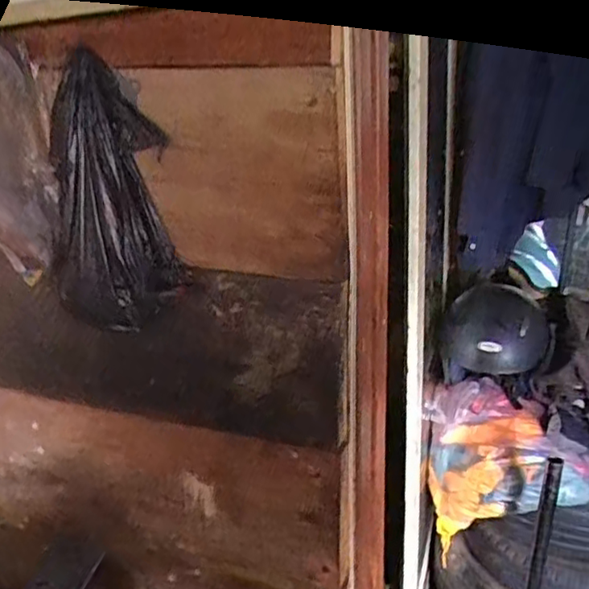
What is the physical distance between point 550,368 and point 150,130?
1.096 metres

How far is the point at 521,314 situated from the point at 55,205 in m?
1.108

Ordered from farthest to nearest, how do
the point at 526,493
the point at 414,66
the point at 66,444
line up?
1. the point at 526,493
2. the point at 414,66
3. the point at 66,444

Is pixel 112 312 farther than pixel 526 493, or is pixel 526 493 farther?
pixel 526 493

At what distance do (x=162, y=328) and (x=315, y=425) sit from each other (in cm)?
18.3

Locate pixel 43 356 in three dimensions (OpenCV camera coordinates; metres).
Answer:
(-0.292, 0.071, 0.719)

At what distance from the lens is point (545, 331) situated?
4.498 feet

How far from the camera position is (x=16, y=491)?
815 millimetres

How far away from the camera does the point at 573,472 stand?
1294 millimetres

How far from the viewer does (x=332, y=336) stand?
0.596 m

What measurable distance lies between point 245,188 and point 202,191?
48 millimetres

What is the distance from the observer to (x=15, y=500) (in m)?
0.823

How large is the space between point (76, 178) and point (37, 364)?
0.254 meters

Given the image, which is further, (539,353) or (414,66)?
(539,353)

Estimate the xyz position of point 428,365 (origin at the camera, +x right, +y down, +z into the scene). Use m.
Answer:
(0.311, 0.165, 1.435)

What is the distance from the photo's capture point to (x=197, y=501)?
71.4 centimetres

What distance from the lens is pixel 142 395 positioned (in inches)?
26.64

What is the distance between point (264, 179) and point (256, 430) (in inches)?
10.39

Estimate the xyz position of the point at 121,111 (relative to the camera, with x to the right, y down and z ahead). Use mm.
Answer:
(-158, -167, 563)

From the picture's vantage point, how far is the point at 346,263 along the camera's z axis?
58.3 centimetres

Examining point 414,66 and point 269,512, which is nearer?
point 269,512

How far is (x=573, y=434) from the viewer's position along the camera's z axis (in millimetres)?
1345

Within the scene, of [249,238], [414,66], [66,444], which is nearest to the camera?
[249,238]
